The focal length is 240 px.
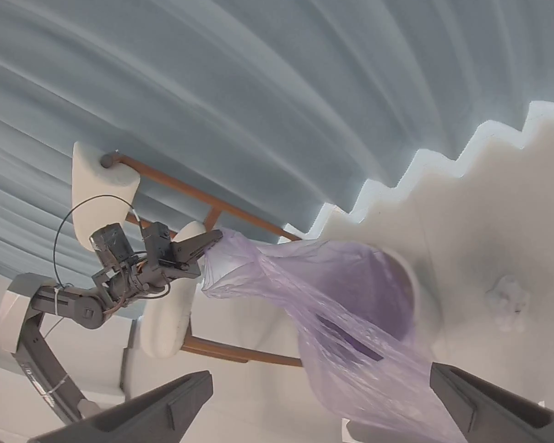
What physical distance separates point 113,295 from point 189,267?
16.1cm

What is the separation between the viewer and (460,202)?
19.46 inches

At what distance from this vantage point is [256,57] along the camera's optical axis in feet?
1.491

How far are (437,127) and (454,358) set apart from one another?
550 millimetres

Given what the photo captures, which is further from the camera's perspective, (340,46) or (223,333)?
(223,333)

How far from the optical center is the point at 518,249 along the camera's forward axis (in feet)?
1.109

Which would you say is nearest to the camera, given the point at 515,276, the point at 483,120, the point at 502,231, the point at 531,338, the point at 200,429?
the point at 531,338

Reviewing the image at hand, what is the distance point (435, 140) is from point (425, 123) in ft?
0.228

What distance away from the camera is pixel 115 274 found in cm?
36.5

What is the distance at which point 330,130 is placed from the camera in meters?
0.576

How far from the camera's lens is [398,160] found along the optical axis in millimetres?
609

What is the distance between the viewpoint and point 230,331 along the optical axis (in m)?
1.068

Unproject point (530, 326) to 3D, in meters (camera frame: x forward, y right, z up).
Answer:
(0.260, 0.482, -0.186)

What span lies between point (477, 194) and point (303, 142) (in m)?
0.470

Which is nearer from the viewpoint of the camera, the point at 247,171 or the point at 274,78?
the point at 274,78

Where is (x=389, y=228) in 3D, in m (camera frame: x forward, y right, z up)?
(0.639, 0.325, -0.014)

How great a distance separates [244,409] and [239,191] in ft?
2.728

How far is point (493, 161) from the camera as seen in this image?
1.485 ft

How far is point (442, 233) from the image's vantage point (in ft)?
1.651

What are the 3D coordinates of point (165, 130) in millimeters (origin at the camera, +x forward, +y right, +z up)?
(591, -292, 238)

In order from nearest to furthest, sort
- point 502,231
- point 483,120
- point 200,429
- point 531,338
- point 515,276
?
point 531,338 → point 515,276 → point 502,231 → point 483,120 → point 200,429

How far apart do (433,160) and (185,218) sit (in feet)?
2.810

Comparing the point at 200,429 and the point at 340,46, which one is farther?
the point at 200,429
